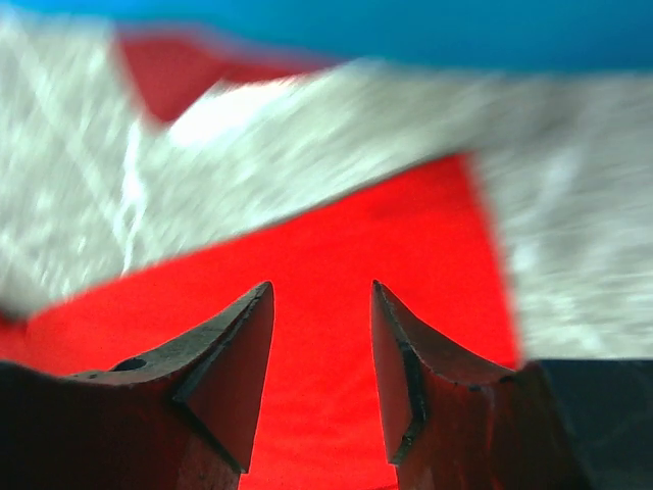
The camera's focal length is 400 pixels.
[request] depth of pixel column 31, row 258
[cm]
[reply] 29
[request] How distant is pixel column 26, row 31 from pixel column 68, row 20 in cm?
[reply] 3
[request] If you measured from the camera, would pixel column 208, row 302 or pixel column 638, row 252 be closer?
[reply] pixel column 638, row 252
[request] how far is pixel column 188, row 299 from pixel column 31, row 258 in real life
[cm]
[reply] 13
[request] For this image, determine the depth of pixel column 188, row 299. [cm]
[reply] 27
[request] Not the pixel distance, the real one: how far is pixel column 638, row 252 from pixel column 320, row 36 in cm?
[reply] 17
[request] Give me the depth of pixel column 68, row 20. [cm]
[reply] 19
